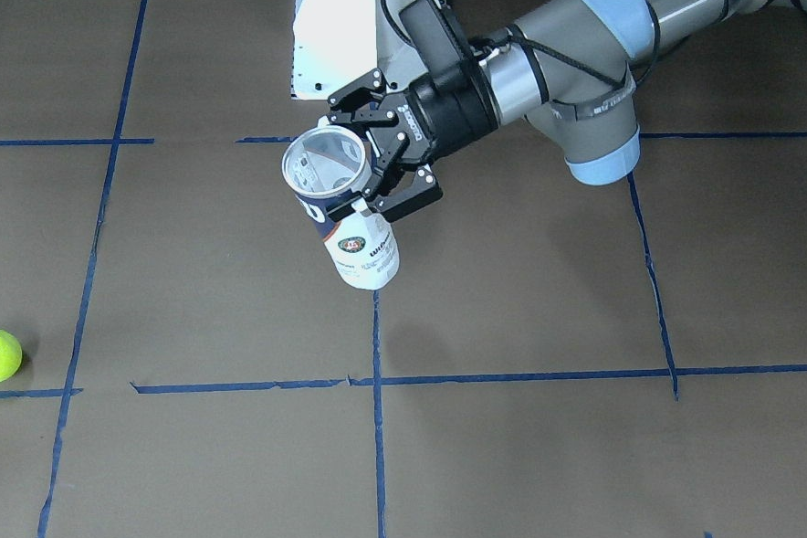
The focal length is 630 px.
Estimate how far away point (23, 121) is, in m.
0.975
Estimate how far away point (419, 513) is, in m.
0.771
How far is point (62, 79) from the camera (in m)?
1.016
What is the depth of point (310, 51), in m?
1.047
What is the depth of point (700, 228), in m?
0.960
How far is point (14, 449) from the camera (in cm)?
77.9
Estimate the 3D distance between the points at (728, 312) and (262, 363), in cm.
65.5
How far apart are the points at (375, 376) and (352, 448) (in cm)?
9.9
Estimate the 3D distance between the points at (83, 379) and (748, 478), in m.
0.865
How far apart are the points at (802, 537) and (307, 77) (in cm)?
95.9
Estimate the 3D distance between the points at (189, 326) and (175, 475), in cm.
19.7
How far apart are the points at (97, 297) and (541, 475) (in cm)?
64.3
